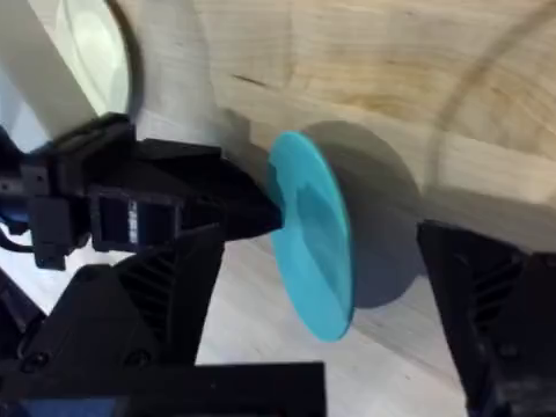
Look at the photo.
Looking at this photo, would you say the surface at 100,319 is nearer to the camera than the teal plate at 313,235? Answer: Yes.
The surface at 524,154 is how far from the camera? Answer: 6.7 inches.
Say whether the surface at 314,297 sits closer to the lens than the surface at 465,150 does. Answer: No.
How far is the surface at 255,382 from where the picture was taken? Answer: 3.8 inches.
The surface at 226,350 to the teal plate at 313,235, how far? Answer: 7.8 inches.
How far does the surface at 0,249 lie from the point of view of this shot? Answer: 31.3 inches.
